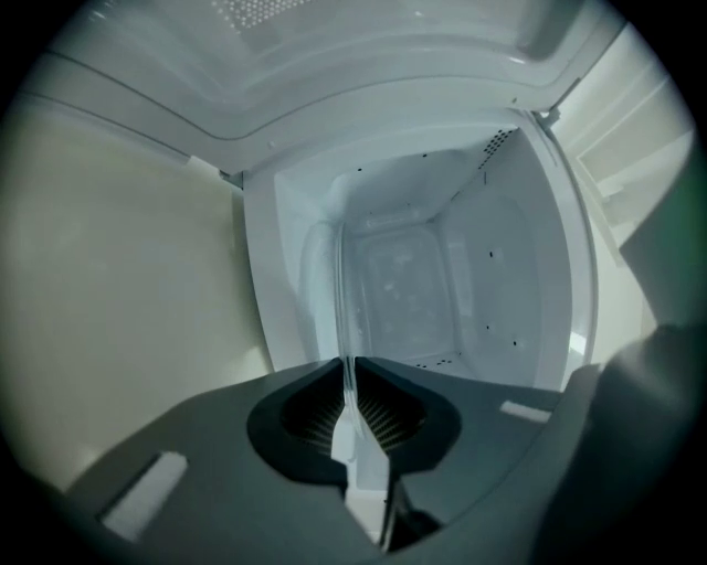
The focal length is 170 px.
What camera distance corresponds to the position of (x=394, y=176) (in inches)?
6.29

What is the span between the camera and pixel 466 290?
25.4cm

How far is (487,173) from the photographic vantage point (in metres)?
0.111

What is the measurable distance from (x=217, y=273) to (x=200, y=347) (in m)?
0.047

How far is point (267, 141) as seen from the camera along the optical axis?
0.234 feet

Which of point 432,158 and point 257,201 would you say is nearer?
point 257,201

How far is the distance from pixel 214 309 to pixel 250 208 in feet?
0.226

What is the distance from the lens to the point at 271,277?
0.309ft

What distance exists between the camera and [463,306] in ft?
0.884

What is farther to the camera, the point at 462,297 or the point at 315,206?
the point at 462,297

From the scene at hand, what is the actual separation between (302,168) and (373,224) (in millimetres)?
218

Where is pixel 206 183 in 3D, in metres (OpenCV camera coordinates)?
(-0.099, -0.066, 0.083)

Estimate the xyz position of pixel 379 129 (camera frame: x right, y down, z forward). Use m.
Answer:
(0.017, -0.087, 0.076)

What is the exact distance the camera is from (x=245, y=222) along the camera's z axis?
0.096 m

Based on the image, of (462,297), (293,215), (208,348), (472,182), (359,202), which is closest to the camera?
(208,348)

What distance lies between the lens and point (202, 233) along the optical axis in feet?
0.274

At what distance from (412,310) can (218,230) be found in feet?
1.102
